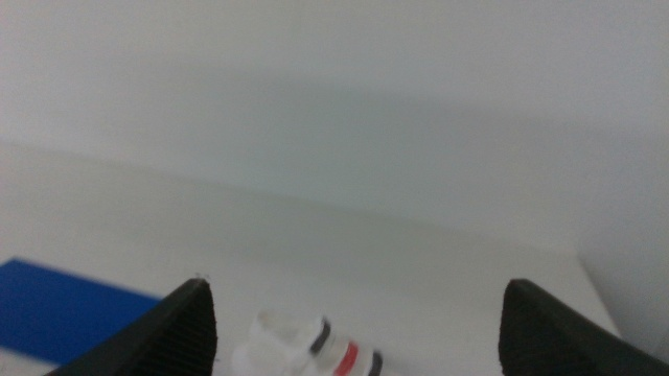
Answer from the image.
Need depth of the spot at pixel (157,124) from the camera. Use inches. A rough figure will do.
about 27 inches

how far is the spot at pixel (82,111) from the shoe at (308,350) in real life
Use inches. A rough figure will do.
about 21 inches

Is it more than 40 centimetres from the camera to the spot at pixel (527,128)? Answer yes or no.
yes

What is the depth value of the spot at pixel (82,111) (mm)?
about 695 millimetres

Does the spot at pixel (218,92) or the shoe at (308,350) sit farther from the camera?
the spot at pixel (218,92)

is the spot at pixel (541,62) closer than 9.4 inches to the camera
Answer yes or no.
no

